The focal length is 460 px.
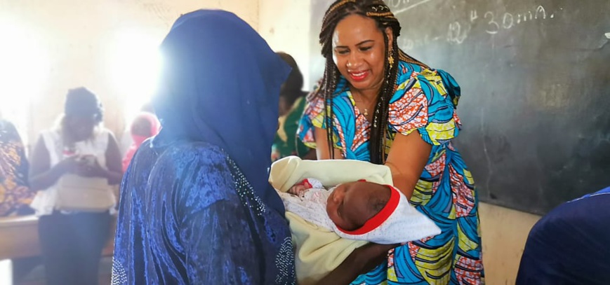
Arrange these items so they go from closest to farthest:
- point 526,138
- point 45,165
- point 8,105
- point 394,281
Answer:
point 394,281 → point 526,138 → point 45,165 → point 8,105

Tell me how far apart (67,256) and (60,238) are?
0.59 feet

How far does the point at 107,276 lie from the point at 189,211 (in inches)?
147

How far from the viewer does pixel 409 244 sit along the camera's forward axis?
158cm

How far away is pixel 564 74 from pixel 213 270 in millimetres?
1662

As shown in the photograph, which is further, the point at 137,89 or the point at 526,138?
the point at 137,89

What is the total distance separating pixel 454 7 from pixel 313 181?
1.62 meters

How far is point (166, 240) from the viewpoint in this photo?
934 millimetres

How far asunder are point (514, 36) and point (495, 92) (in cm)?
28

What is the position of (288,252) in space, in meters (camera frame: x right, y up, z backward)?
(-0.04, -0.28, -1.16)

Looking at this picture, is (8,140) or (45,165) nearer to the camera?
(8,140)

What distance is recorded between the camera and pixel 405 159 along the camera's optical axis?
1415 millimetres

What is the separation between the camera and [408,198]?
1.44m

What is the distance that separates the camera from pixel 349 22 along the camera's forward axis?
1.56 metres

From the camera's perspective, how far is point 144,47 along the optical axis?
568cm

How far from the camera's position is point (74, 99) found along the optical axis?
3273 mm

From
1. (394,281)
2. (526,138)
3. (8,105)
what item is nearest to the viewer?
(394,281)

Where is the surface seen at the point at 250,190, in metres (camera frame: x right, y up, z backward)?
(-0.12, -0.10, -1.00)

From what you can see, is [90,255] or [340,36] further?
[90,255]

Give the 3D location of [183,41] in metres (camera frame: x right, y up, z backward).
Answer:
(-0.25, 0.21, -0.96)

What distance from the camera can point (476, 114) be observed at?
2398 mm

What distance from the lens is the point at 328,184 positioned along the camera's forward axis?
4.63 ft

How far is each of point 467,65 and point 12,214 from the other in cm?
305
